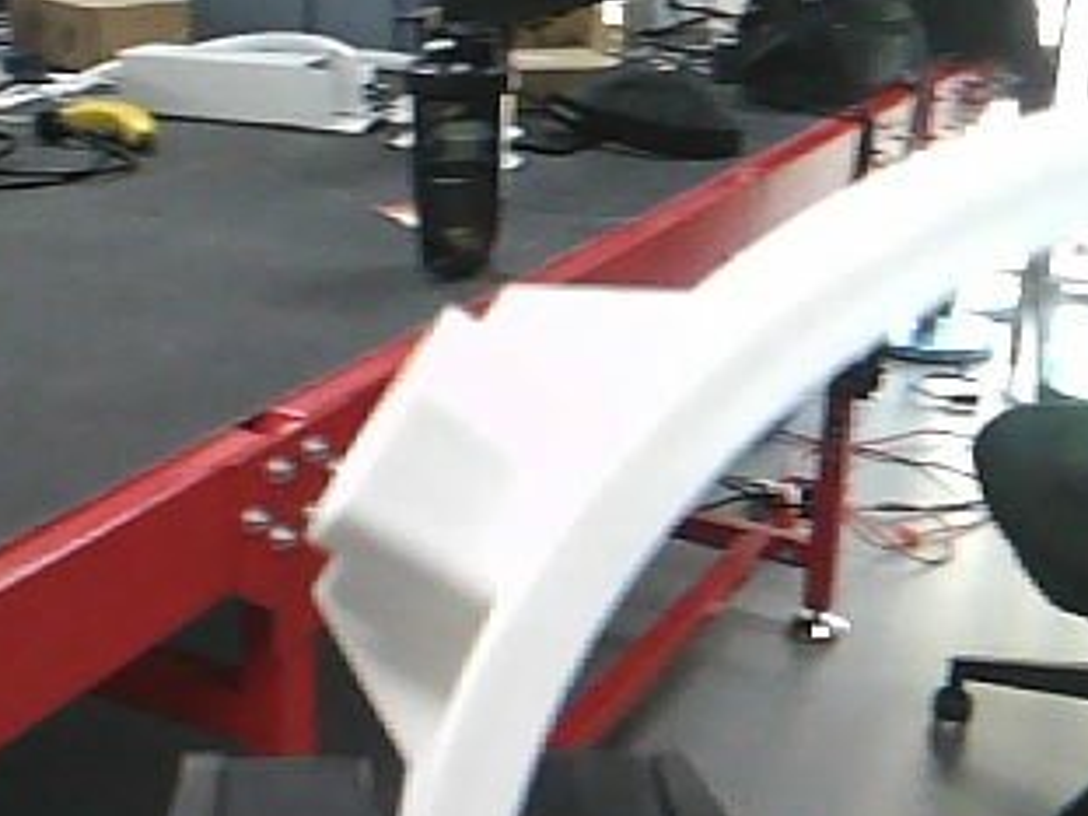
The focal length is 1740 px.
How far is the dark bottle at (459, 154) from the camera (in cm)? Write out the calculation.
True size ~ 7.7 cm
Opposite edges: (411, 154), (505, 154)
Size in the image = 505 - 411 = 94 px
Distance = focal length * true size / size in the image = 1740 * 7.7 / 94 = 142.5 cm
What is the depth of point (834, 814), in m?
2.035
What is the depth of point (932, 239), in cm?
8.6
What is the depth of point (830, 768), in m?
2.131
